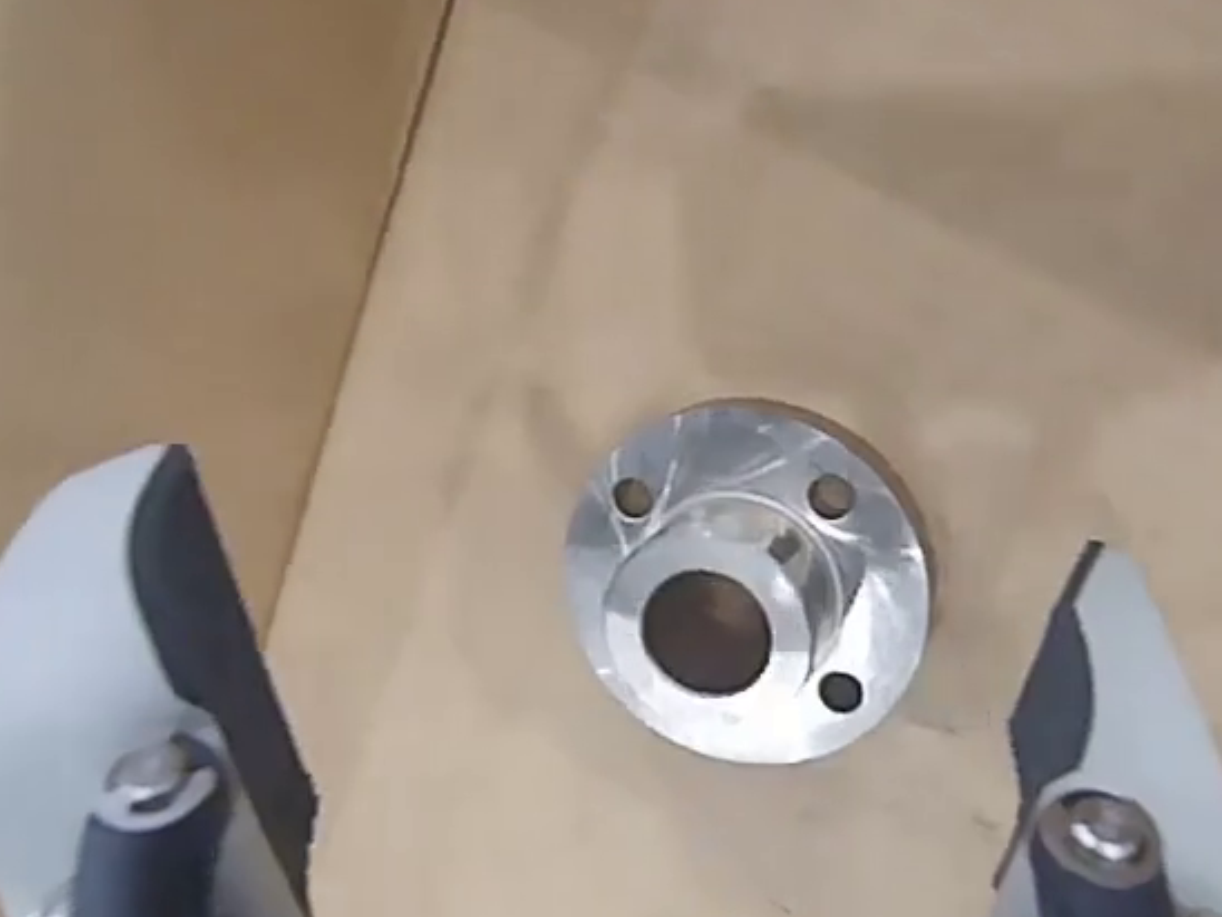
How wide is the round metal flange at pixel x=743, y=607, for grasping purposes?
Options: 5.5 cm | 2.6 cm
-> 5.5 cm
